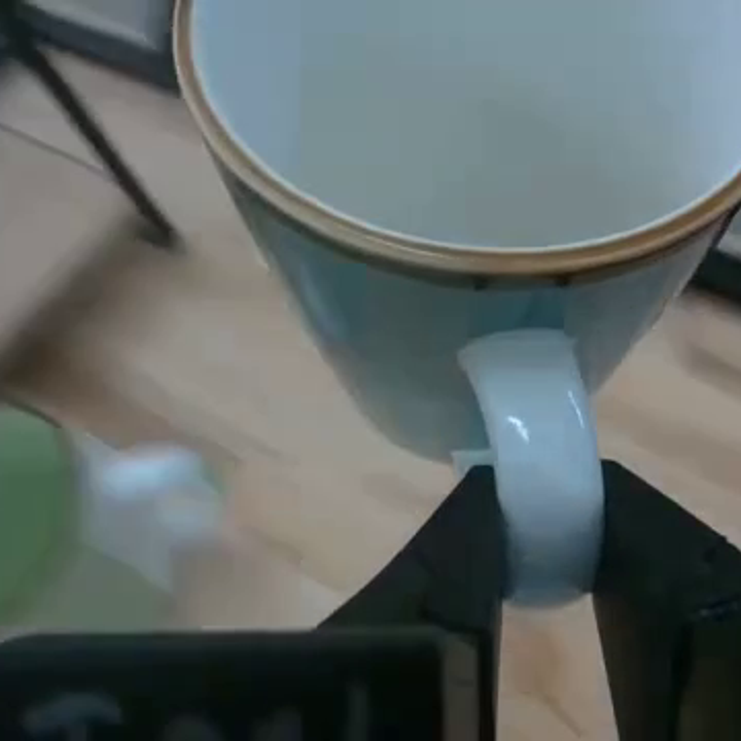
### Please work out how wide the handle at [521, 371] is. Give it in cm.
1.4 cm

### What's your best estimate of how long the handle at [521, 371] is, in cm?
3.9 cm

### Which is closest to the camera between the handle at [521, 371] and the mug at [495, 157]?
The handle

